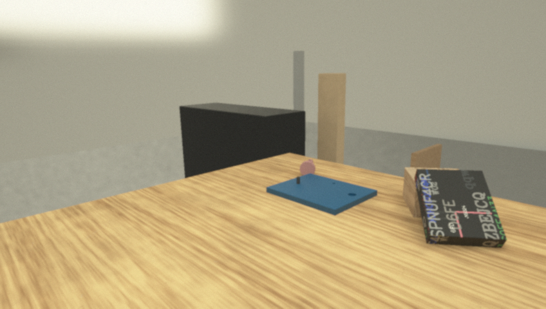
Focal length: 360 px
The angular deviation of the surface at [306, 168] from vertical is 0 deg.
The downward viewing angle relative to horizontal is 13 deg.
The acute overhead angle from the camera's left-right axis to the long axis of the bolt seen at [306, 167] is 78 deg.
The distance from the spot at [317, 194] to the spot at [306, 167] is 12 cm.
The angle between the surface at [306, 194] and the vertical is 90 deg.
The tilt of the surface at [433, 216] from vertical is 57 deg.
